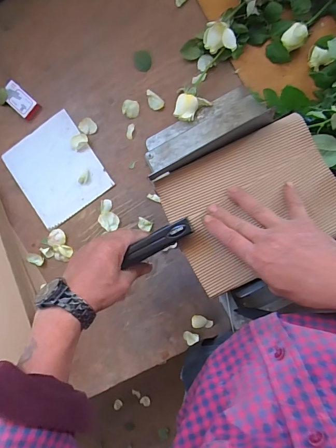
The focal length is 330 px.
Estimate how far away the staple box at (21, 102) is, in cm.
62.1
